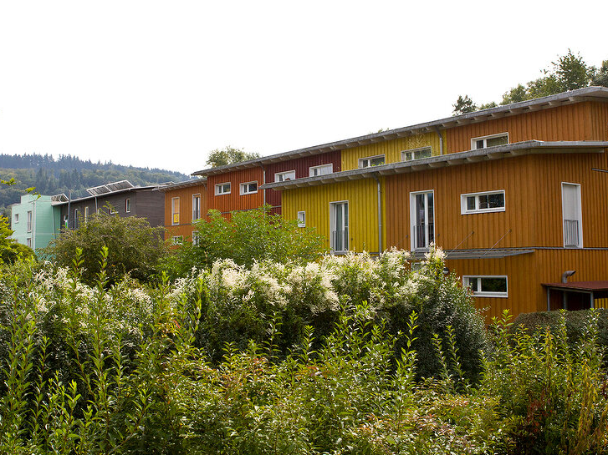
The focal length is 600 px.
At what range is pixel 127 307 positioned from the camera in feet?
17.9

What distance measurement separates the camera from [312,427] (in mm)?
3525

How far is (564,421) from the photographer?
4.50 metres

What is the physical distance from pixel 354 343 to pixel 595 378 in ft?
6.49

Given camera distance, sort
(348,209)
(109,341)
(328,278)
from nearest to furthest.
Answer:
(109,341) < (328,278) < (348,209)

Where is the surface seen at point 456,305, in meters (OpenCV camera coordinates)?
(2.00, 1.02, 7.98)

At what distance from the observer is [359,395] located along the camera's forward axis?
147 inches

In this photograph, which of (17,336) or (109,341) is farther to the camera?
(109,341)

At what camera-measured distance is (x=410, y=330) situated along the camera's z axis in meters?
4.93

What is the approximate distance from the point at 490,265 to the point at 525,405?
49.5 feet

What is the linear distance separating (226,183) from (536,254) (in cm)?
2023

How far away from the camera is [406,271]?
27.9 feet

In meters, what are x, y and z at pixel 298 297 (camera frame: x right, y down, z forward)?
(-0.06, 0.81, 6.93)

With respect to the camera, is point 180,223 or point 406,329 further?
point 180,223

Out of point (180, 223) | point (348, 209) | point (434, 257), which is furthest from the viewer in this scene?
point (180, 223)

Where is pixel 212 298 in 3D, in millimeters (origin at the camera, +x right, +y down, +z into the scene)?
(-952, 741, 6267)

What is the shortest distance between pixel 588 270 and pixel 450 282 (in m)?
13.6

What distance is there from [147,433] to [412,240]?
1881 centimetres

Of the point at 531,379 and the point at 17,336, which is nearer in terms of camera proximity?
the point at 17,336

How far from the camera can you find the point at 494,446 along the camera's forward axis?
4.37 metres

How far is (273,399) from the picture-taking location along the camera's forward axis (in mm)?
3801

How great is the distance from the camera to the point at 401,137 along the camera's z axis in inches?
1030

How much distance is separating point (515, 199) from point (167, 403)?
17329 millimetres
